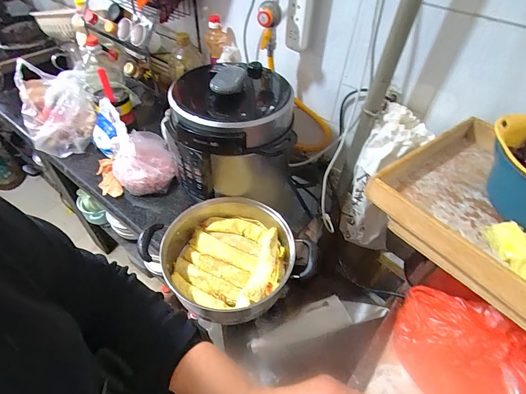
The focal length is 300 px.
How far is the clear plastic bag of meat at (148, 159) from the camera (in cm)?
79.3
